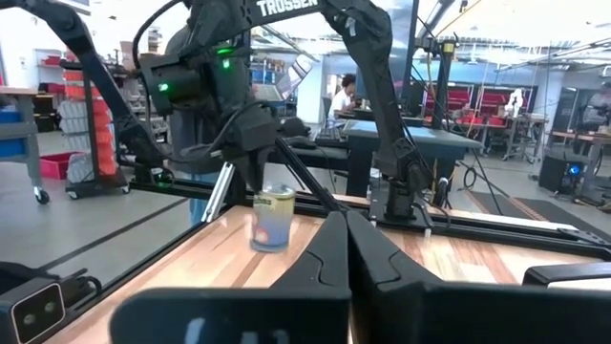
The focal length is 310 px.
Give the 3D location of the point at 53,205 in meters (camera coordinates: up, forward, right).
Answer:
(-0.282, 2.739, -2.264)

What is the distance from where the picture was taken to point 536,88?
4.400 metres

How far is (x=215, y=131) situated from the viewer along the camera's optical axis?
442 millimetres

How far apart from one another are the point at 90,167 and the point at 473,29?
16.743 ft

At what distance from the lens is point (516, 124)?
447.9cm

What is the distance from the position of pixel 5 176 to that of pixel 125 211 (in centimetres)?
202.9

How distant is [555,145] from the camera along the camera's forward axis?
438.5 centimetres

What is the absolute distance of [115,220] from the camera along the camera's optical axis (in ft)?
8.273

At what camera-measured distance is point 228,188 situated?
71.3 cm

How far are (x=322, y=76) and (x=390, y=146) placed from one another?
142.17 inches

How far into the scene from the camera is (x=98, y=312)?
0.345 metres

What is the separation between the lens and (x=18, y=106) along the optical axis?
8.894 feet

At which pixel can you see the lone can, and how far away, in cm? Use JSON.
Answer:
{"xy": [272, 219], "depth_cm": 50.0}

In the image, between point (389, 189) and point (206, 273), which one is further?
point (389, 189)

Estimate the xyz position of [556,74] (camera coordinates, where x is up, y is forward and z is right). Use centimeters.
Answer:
(141.8, 433.8, 352.1)

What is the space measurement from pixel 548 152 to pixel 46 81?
7065 mm

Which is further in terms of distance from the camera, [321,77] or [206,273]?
[321,77]

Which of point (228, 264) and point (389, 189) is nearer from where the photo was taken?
point (228, 264)
